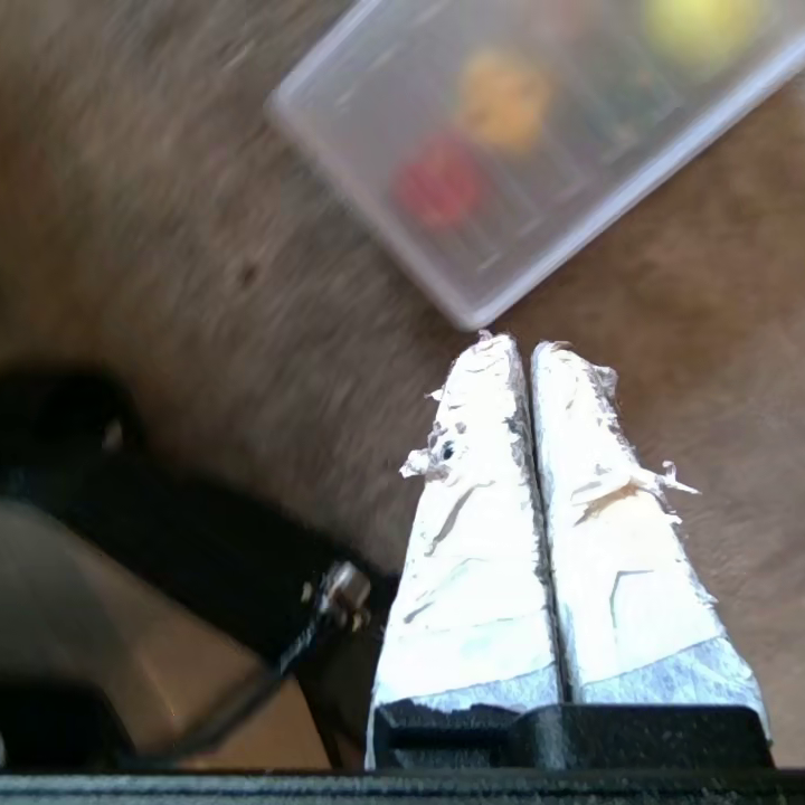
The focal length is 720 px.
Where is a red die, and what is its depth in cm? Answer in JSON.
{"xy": [436, 186], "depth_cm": 44.8}
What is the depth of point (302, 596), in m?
0.382
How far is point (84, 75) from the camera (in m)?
0.495
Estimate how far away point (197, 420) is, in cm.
57.4
